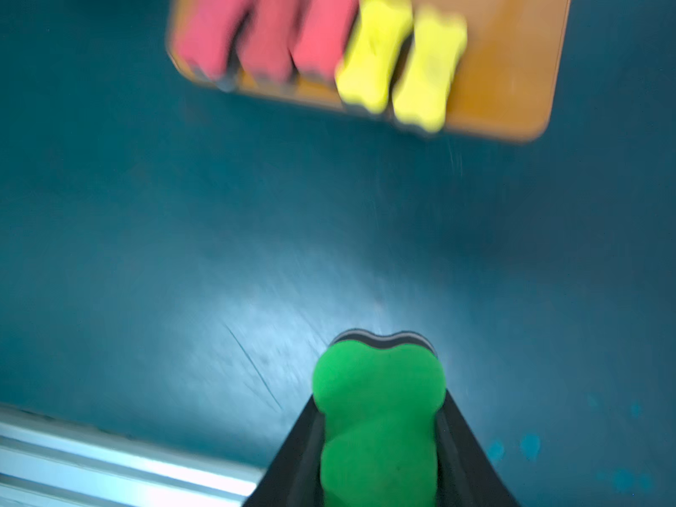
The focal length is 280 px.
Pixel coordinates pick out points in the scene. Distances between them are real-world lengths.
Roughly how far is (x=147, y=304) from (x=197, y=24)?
0.20 meters

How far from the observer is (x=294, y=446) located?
2.80 inches

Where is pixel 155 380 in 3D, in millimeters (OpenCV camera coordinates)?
(-148, 97, 251)

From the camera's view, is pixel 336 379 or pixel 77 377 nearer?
pixel 336 379

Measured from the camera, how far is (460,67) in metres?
0.21

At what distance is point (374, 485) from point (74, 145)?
1.048ft

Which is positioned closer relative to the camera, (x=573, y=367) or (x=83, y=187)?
(x=573, y=367)

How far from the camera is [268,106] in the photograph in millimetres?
233

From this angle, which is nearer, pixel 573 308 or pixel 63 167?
pixel 573 308

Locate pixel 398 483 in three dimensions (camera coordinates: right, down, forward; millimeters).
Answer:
(16, 56, 74)

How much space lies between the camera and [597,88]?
0.20m

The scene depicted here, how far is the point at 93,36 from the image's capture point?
9.82 inches

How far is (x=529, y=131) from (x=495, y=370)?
6.99 inches

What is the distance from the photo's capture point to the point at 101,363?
257mm

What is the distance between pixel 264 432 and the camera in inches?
9.50

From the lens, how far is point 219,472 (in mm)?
247

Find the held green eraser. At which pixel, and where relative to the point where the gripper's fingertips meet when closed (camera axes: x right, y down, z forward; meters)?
[377,440], offset (-0.003, -0.003, -0.018)

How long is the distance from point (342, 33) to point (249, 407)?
0.901 feet
